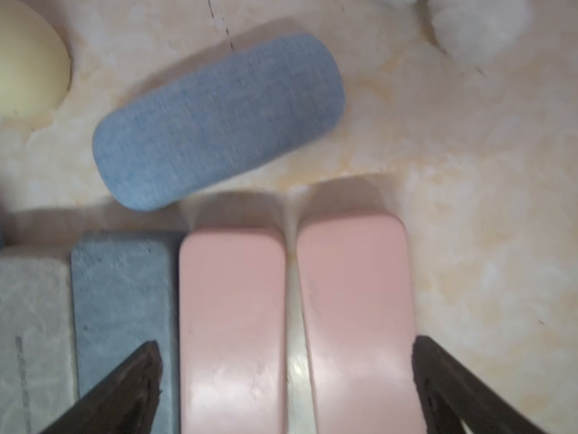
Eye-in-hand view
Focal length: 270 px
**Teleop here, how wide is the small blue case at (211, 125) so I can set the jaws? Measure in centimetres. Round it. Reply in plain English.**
In reality, the small blue case at (211, 125) is 7 centimetres wide.

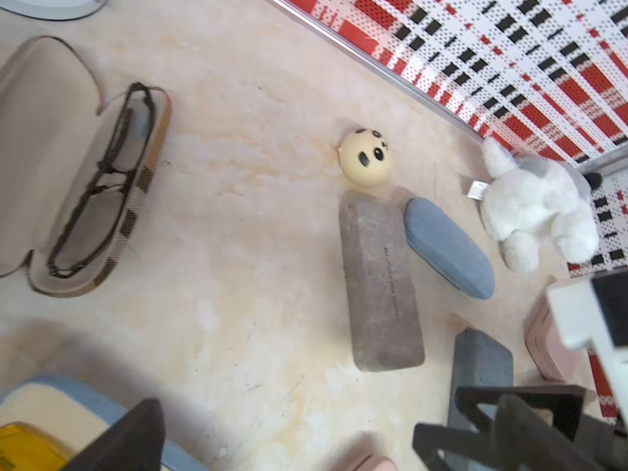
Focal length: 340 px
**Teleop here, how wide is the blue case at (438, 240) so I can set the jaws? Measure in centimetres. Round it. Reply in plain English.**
In reality, the blue case at (438, 240) is 6 centimetres wide.

